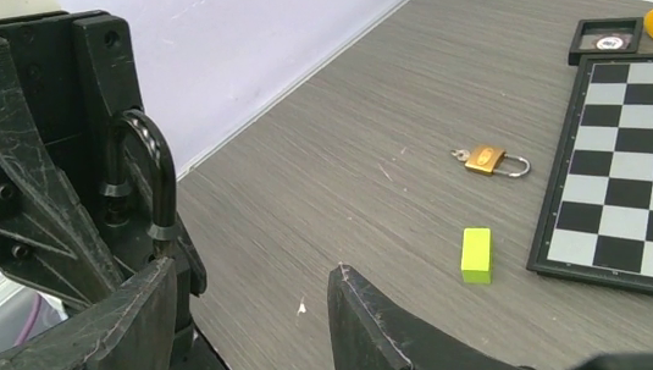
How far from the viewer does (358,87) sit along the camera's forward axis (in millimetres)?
798

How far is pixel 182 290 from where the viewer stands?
7.95 inches

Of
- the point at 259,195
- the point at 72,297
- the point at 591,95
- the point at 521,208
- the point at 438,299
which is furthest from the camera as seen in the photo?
the point at 259,195

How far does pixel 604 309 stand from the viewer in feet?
1.58

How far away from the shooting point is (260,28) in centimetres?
85.0

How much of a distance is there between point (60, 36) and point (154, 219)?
0.09 meters

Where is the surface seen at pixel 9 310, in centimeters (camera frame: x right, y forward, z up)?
(-44.5, 68.1, -17.6)

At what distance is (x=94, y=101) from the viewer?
0.22m

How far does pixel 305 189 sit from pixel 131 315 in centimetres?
58.8

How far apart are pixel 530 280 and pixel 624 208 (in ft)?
0.35

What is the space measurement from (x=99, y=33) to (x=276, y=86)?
714 millimetres

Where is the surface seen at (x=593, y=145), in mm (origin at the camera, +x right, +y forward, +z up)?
(272, 582, 39)

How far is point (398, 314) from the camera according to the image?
105 millimetres

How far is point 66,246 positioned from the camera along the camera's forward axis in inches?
7.73

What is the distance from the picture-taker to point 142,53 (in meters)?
0.74

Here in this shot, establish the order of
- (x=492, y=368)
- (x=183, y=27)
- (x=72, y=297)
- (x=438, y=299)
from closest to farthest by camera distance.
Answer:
(x=492, y=368)
(x=72, y=297)
(x=438, y=299)
(x=183, y=27)

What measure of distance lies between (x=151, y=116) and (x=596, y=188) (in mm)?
591

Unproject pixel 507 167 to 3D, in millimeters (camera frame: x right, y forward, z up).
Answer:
(198, 616, 18)

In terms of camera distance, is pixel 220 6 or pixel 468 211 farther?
pixel 220 6

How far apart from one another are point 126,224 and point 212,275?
0.42 metres

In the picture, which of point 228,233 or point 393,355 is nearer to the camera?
point 393,355

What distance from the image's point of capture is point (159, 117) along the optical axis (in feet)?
2.62

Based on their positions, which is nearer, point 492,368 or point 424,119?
point 492,368
